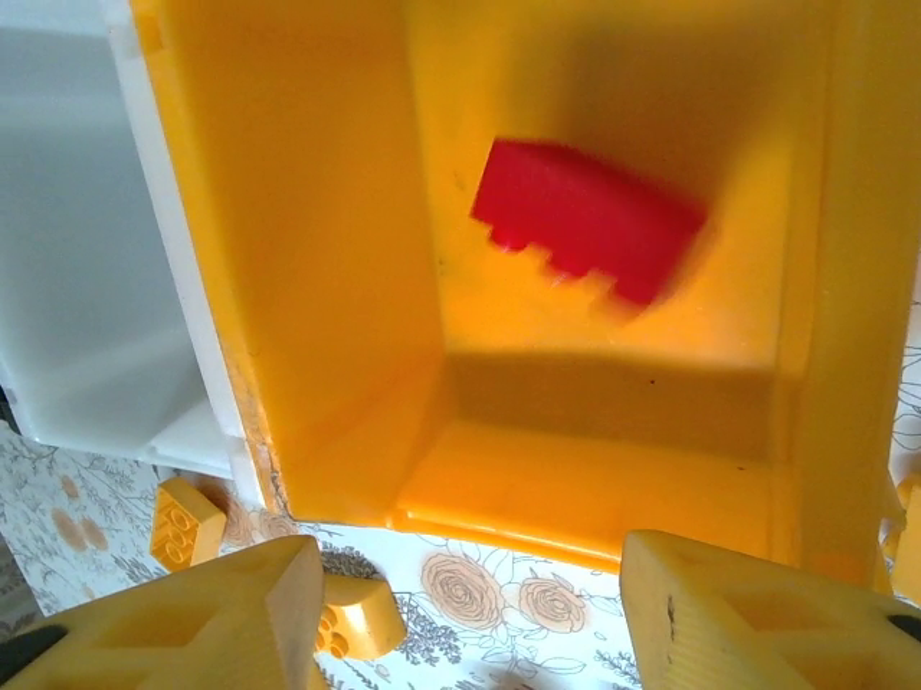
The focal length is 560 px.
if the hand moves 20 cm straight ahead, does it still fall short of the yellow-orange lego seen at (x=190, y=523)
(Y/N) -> N
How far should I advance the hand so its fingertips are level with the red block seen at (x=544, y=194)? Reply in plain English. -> Along the tool axis, the red block seen at (x=544, y=194) sits beyond the tool tip by 54 mm.
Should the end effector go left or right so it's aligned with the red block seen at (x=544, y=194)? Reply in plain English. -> The side of the gripper that the red block seen at (x=544, y=194) is on is the right.
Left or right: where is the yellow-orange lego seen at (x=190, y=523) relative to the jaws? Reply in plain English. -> To center on the yellow-orange lego seen at (x=190, y=523), the arm must translate left.
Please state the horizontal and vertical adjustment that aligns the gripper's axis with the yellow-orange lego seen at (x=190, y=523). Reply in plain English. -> The in-plane displacement from the gripper axis to the yellow-orange lego seen at (x=190, y=523) amounts to 139 mm to the left and 130 mm down.
